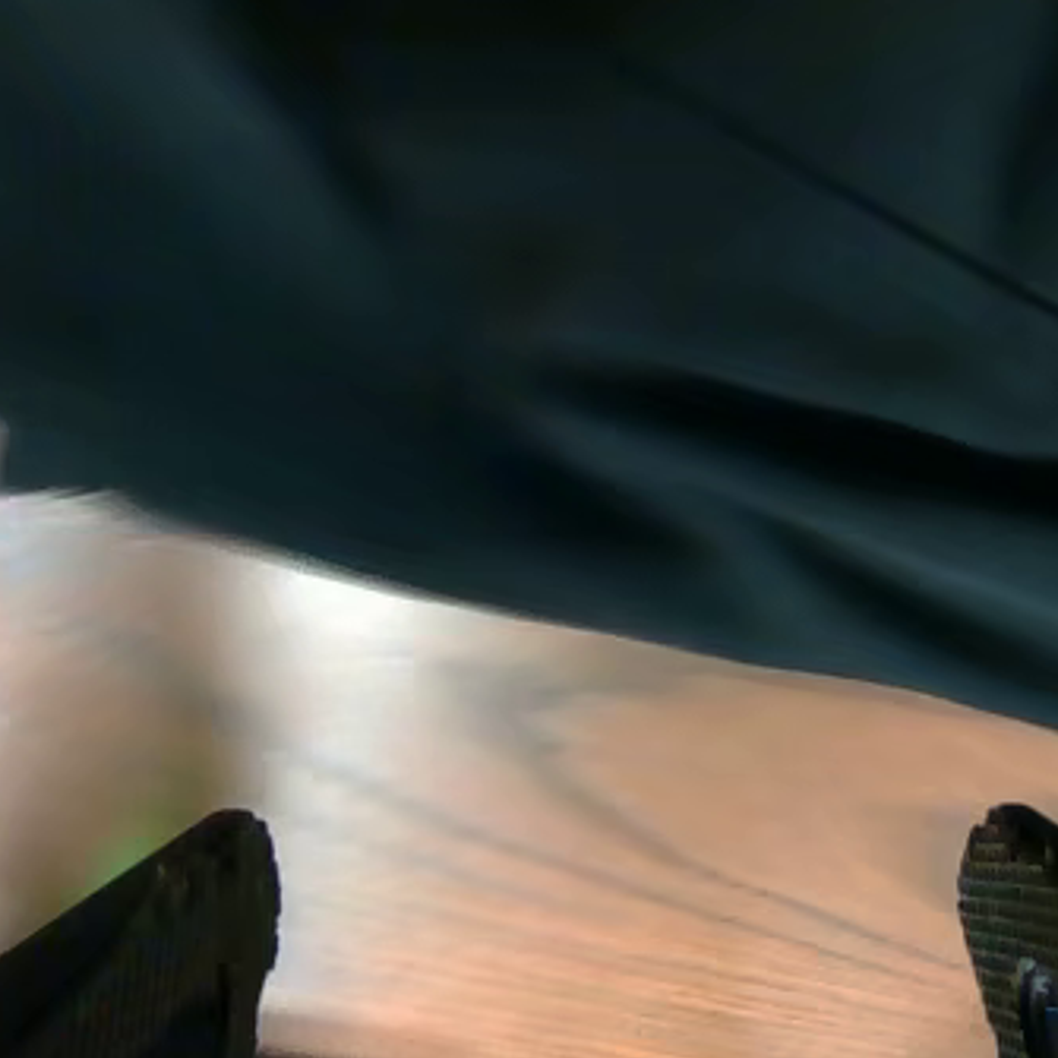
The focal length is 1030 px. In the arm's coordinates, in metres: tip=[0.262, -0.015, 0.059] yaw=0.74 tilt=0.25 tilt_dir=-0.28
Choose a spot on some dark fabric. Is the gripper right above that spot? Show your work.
Dark fabric: at (829, 301)
Spot straight below the gripper: (553, 423)
Error right in the image ≈ 0.040 m
Error up in the image ≈ 0.018 m
Image right, in the arm's axes = (cos(yaw), sin(yaw)) = (cos(0.74), sin(0.74)) = (0.738, 0.674)
Image up, in the arm's axes = (-sin(yaw), cos(yaw)) = (-0.674, 0.738)
Move = error right · image right + error up · image up = 0.040 · (0.738, 0.674) + 0.018 · (-0.674, 0.738) = (0.017, 0.040) m
New position = tip + move = (0.262, -0.015) + (0.017, 0.040) = (0.279, 0.025) m
Length of the move = √(0.017² + 0.040²) = 0.043 m
Lined up (within 0.02 m)? 0.043 ≥ 0.02, so no
